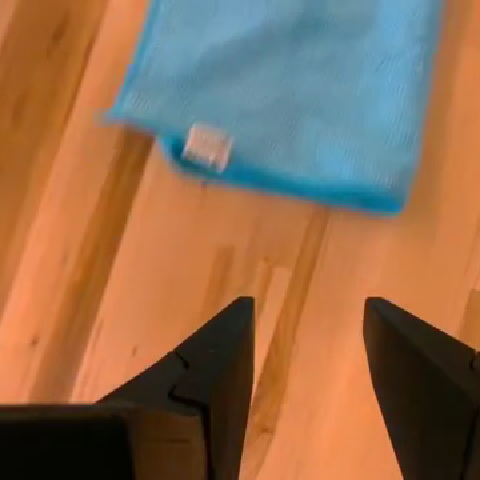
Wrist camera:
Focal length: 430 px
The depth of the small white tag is 22 cm.
